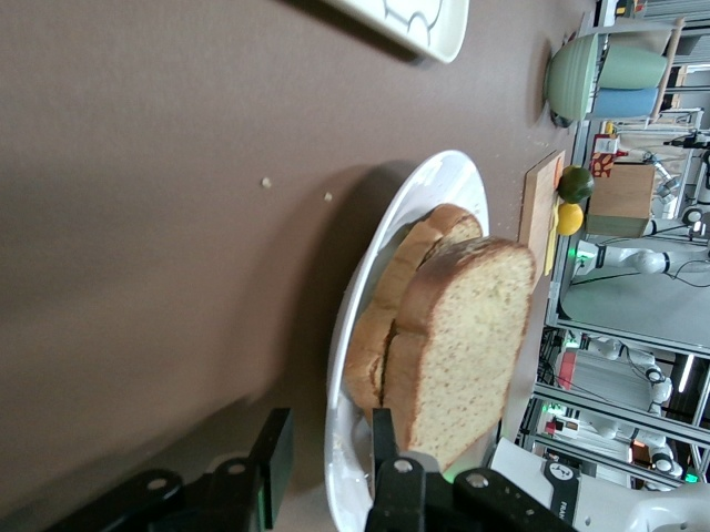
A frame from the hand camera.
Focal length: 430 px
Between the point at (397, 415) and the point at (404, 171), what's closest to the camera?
Closer: the point at (397, 415)

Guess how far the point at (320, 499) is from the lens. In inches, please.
The point at (320, 499) sits about 9.0 inches away.

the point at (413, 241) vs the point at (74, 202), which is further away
I'd go with the point at (413, 241).

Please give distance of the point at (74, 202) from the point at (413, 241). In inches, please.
I get 6.0 inches.

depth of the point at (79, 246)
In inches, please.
Roughly 4.0 inches.

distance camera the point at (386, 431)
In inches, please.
Close to 5.5 inches.

